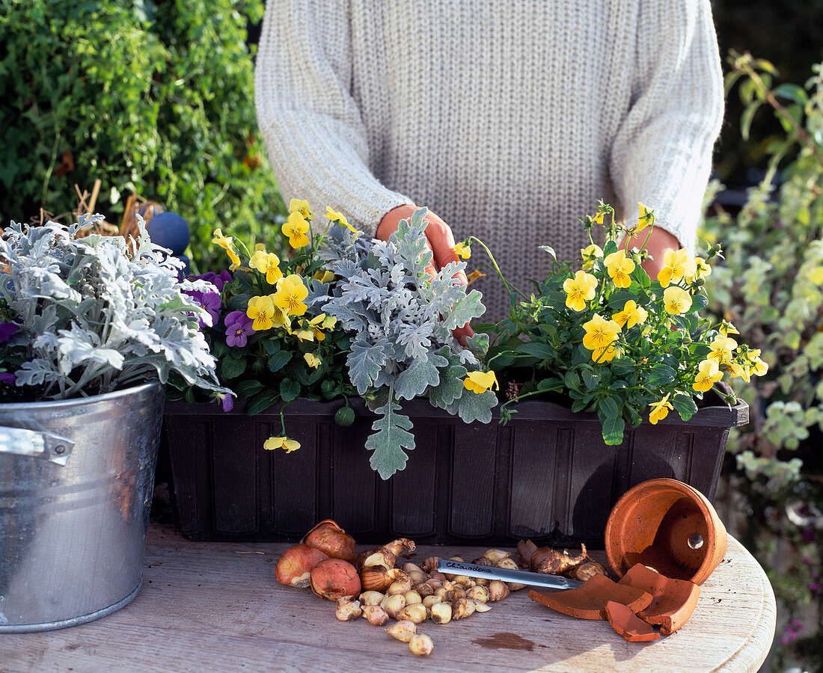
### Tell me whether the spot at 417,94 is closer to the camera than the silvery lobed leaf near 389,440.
No

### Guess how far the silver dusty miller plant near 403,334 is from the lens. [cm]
~96.7cm

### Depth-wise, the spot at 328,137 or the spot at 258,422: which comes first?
The spot at 258,422

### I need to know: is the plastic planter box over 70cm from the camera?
Yes

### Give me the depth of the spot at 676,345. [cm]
~100.9cm

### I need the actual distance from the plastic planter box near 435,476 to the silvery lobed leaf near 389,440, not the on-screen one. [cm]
~10.9cm

